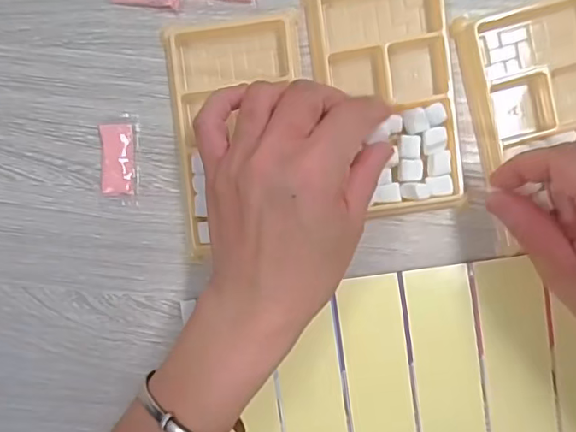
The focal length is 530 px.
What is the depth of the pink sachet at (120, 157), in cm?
32.3
